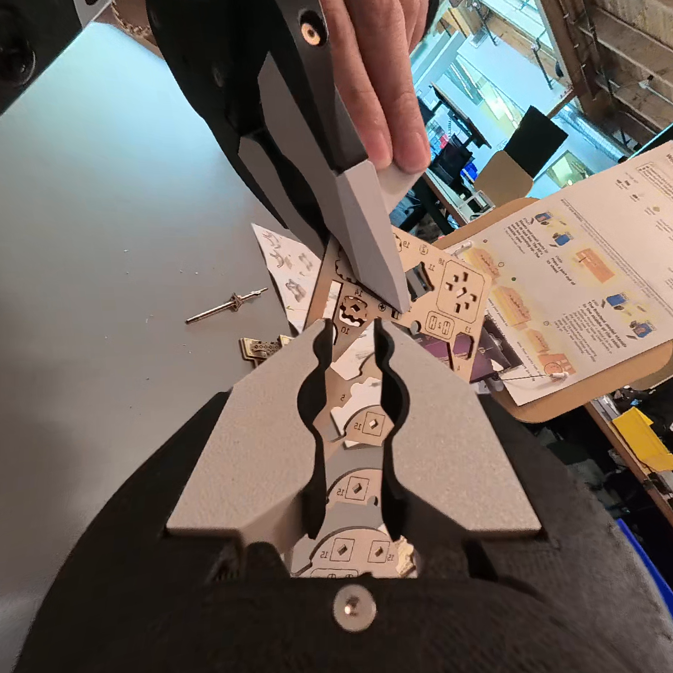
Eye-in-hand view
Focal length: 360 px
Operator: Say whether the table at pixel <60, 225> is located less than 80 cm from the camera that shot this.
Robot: yes
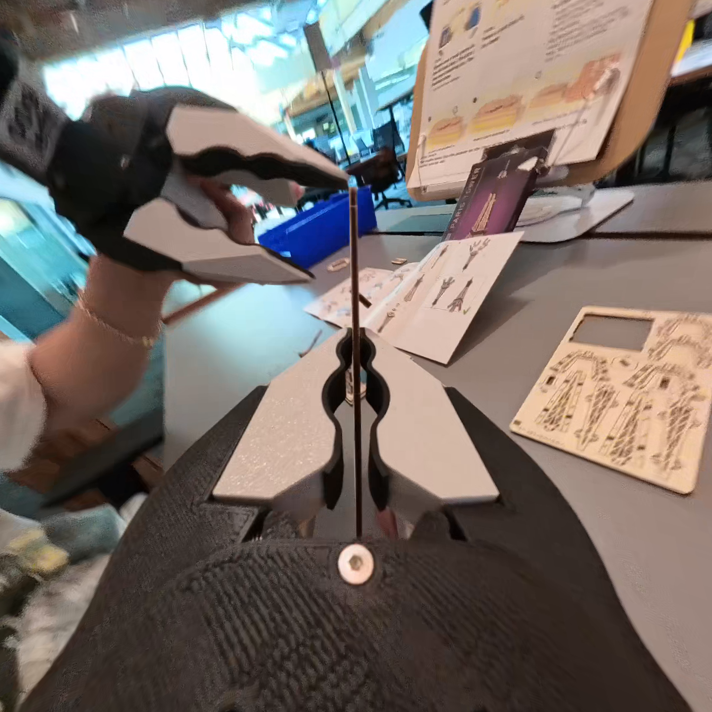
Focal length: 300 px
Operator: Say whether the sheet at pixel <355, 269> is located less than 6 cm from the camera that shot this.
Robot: no
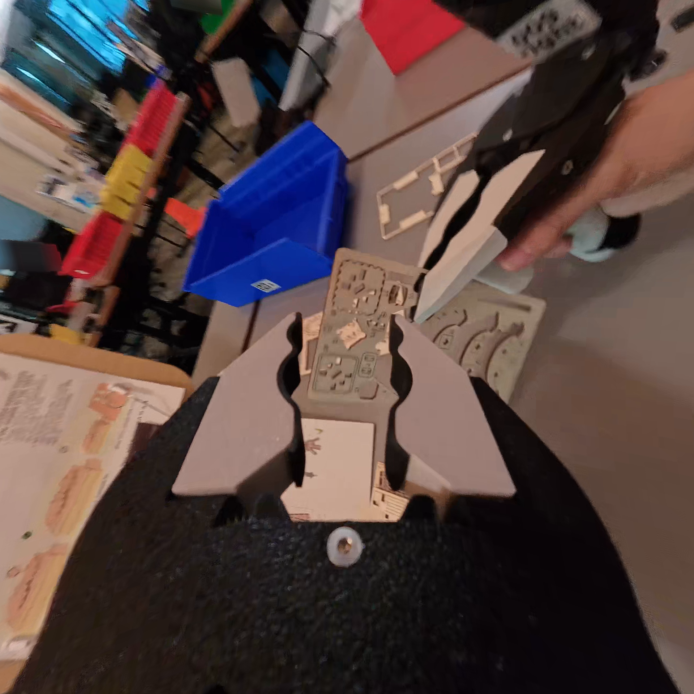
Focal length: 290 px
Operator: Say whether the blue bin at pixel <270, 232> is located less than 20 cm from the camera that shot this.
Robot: no
